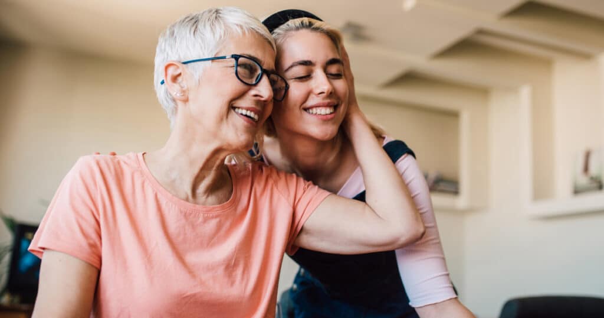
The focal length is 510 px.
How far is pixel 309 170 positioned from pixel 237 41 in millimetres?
516

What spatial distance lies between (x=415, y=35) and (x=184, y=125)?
10.6 feet

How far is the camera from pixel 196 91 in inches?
45.0

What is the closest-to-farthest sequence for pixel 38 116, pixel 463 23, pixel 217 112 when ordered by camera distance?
pixel 217 112 → pixel 463 23 → pixel 38 116

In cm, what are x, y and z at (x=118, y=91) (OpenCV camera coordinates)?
(-173, -63, 483)

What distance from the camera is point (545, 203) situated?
4.39 m

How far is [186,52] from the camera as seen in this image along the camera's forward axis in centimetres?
116

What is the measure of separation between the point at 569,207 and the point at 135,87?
3.96m

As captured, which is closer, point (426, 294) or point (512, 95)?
point (426, 294)

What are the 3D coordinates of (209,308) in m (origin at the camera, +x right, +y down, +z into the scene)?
(-0.20, 0.31, 1.08)

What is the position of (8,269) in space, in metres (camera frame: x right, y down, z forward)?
(-2.27, 0.85, 3.96)

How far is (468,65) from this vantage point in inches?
183

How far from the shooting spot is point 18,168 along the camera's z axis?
4504 millimetres

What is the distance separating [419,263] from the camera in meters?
1.31

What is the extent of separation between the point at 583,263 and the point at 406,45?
7.33 feet

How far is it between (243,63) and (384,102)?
4417 mm

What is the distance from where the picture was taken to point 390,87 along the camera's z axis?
202 inches

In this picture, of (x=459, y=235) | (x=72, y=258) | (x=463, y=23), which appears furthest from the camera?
(x=459, y=235)

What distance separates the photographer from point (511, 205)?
195 inches

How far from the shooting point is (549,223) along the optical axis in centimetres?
445

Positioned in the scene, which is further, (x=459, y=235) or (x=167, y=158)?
(x=459, y=235)

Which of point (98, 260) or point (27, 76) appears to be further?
point (27, 76)

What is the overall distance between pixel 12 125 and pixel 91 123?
656mm
